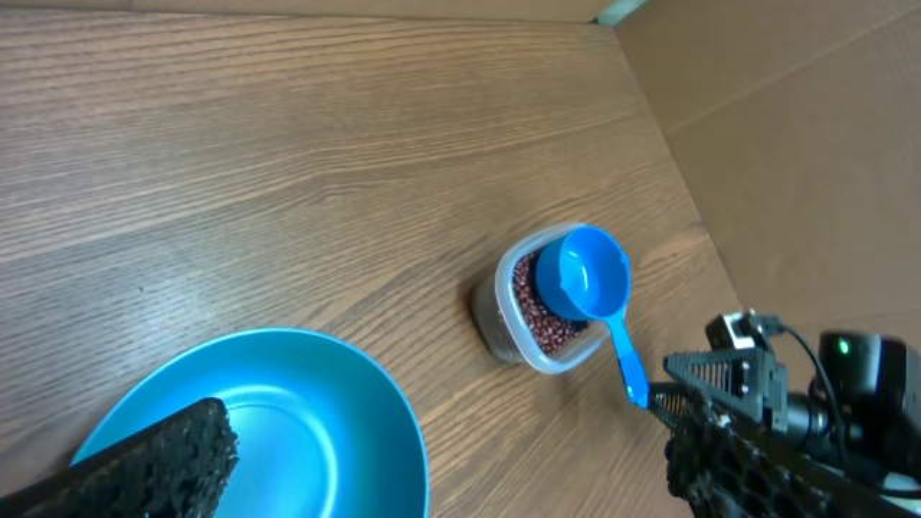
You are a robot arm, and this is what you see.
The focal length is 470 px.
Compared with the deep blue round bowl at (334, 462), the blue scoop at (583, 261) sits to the right in the photo.
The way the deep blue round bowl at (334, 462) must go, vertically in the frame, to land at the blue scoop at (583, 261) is up.
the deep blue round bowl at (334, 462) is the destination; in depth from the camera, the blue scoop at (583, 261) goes closer
